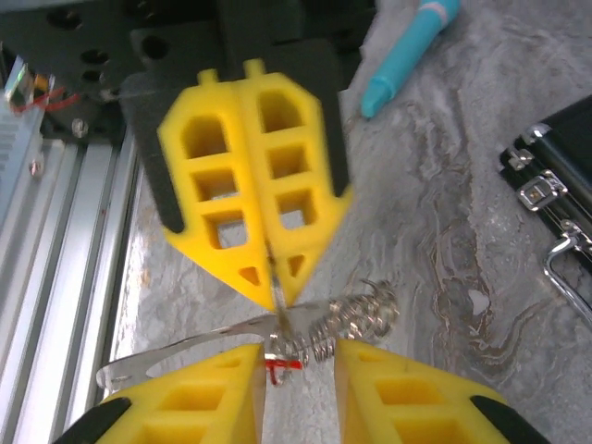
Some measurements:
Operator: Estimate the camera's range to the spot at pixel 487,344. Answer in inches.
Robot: 11.5 in
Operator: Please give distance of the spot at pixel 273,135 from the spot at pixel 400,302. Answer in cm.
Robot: 24.5 cm
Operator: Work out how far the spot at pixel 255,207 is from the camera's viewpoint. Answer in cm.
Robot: 9.3 cm
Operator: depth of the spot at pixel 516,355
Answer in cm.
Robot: 29.1 cm
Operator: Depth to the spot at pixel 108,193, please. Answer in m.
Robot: 0.313 m
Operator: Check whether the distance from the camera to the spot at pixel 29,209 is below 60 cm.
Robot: yes
